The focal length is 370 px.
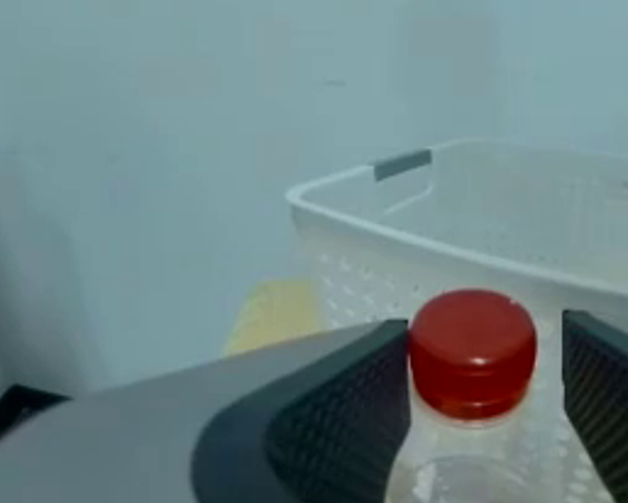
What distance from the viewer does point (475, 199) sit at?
386 mm

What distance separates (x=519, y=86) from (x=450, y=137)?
203 mm

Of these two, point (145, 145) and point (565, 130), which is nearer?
point (565, 130)

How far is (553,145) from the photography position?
0.719 m

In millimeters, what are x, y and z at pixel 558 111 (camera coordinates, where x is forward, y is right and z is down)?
(680, 547, -311)

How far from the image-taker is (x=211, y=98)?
0.802m

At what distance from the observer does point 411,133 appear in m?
0.762

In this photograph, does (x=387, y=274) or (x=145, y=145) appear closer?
(x=387, y=274)

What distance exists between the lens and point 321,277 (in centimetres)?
24.1

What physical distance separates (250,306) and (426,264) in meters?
0.382

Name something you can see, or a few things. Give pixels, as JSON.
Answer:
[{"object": "bottle", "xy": [470, 487]}]

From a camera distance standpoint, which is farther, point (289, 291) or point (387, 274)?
point (289, 291)

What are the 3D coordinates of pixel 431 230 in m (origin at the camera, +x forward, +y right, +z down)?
(0.353, 0.110, -0.017)

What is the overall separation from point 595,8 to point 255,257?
1.021 meters

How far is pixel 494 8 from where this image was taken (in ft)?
1.989

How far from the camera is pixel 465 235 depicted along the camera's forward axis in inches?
15.72

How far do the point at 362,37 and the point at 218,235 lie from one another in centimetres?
55.6

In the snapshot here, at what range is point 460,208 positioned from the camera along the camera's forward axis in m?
0.381
